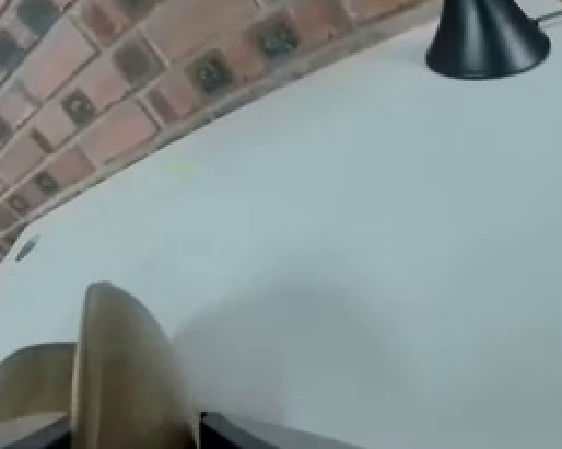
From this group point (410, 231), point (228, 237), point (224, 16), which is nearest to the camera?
point (410, 231)

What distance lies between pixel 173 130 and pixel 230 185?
0.556 ft

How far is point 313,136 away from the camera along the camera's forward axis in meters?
0.27

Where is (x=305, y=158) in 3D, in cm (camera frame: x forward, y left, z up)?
(25.6, -1.9, 4.8)

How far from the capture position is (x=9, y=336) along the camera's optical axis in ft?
0.82

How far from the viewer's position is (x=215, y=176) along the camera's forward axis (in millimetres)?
296

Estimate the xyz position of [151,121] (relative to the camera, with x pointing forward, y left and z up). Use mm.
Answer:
(381, 151, 131)

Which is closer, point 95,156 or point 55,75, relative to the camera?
point 55,75

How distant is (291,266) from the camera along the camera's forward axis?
0.19m

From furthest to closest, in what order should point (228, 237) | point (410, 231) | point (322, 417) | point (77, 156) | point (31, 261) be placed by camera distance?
point (77, 156)
point (31, 261)
point (228, 237)
point (410, 231)
point (322, 417)

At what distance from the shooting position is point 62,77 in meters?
0.33

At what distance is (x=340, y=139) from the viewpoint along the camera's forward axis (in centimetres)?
25.6

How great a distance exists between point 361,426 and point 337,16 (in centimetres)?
33.8

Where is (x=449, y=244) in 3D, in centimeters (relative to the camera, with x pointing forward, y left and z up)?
(16.2, -7.9, -0.8)

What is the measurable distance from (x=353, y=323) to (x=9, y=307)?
38.0 centimetres

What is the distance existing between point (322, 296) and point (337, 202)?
0.215 ft

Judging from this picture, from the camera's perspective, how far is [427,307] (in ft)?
0.48

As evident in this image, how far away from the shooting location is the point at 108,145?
39.9 centimetres

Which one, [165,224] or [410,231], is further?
[165,224]

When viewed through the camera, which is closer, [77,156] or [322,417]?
[322,417]

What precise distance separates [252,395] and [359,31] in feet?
1.11

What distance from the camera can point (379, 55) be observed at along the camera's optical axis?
32.1cm

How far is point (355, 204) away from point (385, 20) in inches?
9.00
